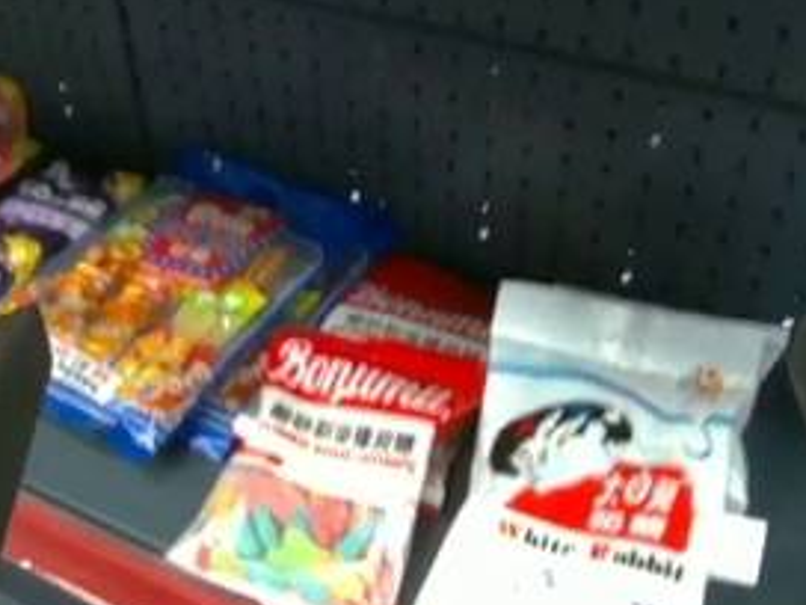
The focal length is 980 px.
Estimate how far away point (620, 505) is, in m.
0.474
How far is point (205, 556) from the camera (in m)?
0.501
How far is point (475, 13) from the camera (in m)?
0.545
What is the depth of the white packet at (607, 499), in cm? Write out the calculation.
Actual size ~ 14.1 cm
Opposite edges: (471, 473), (759, 530)
Size in the image = sqrt((759 - 471)**2 + (530 - 473)**2) = 294 px
Distance from the camera = focal length * actual size / size in the image = 980 * 14.1 / 294 = 47.0 cm
